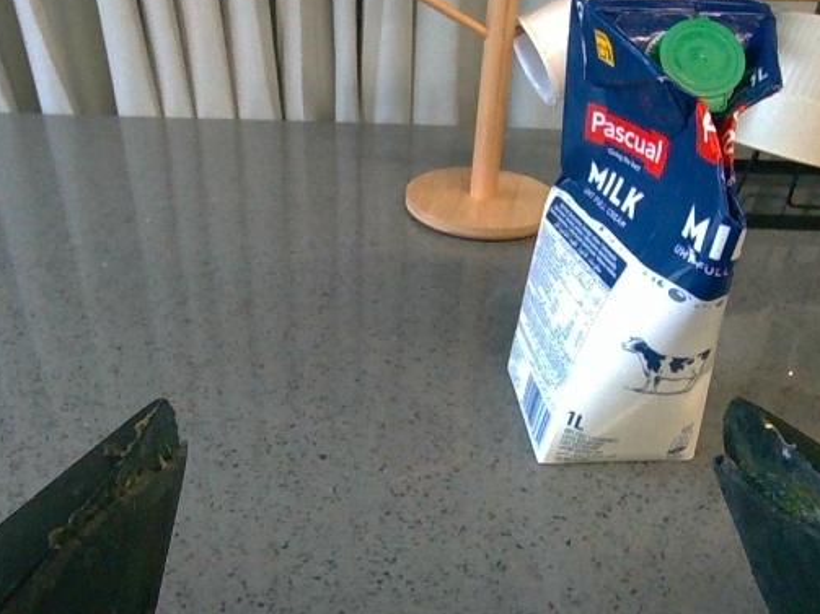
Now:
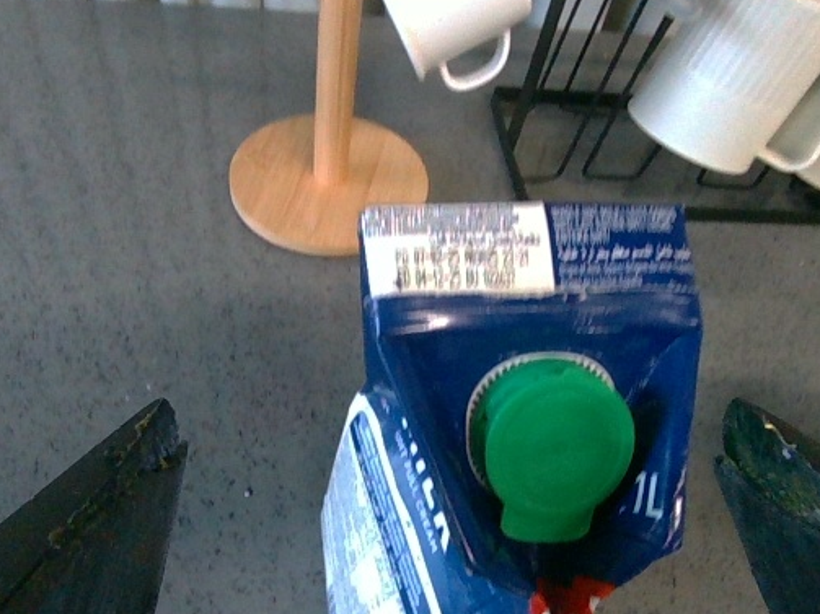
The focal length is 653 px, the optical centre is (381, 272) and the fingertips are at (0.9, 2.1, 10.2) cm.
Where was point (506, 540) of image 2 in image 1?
[681, 93]
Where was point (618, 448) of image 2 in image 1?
[735, 57]
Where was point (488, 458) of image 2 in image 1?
[662, 58]
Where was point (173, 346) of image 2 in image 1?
[376, 281]
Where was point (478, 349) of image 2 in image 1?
[649, 20]
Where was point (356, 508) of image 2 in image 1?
[555, 262]
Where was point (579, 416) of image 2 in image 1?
[710, 39]
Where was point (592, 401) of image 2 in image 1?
[717, 33]
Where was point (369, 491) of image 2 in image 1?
[566, 237]
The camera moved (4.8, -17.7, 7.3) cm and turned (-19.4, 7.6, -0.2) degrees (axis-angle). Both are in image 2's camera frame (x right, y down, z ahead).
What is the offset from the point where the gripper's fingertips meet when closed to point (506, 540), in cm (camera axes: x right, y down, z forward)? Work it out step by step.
In image 1: (681, 93)
Lens distortion: small
Without the rotation = (681, 93) rotated by (19.4, -7.6, 0.2) degrees = (622, -161)
Parallax in y = -161 - 540 = -701 px
Pixels from centre = -161 - 272 = -433 px
Depth = (focal length * move down - pixels from centre * move ahead) / parallax = (653 * (-17.7) - (-433) * 7.3) / (-701) = (-11558.1 - (-3160.9)) / (-701) = -8397.2 / (-701) = 12.0 cm
Right of the camera = (x - centre x) * depth / focal length = (506 - 381) * 12.0 / 653 = 2.3 cm
Down from the camera = (y - centre y) * depth / focal length = (540 - 272) * 12.0 / 653 = 4.9 cm
From the fingertips = (right, down, depth) - fingertips = (2.3, 4.9, 12.0) - (0.9, 2.1, 10.2) = (1.4, 2.8, 1.8) cm
Would closing now pinch that exact spot? no
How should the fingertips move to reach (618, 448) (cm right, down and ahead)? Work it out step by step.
In image 1: (735, 57)
Lens distortion: small
Without the rotation = (735, 57) rotated by (19.4, -7.6, 0.2) degrees = (685, -203)
Parallax in y = -203 - 448 = -651 px
Pixels from centre = -203 - 272 = -475 px
Depth = (focal length * move down - pixels from centre * move ahead) / parallax = (653 * (-17.7) - (-475) * 7.3) / (-651) = (-11558.1 - (-3467.5)) / (-651) = -8090.6 / (-651) = 12.4 cm
Right of the camera = (x - centre x) * depth / focal length = (618 - 381) * 12.4 / 653 = 4.5 cm
Down from the camera = (y - centre y) * depth / focal length = (448 - 272) * 12.4 / 653 = 3.3 cm
From the fingertips = (right, down, depth) - fingertips = (4.5, 3.3, 12.4) - (0.9, 2.1, 10.2) = (3.6, 1.2, 2.2) cm
Would closing now pinch that exact spot? no
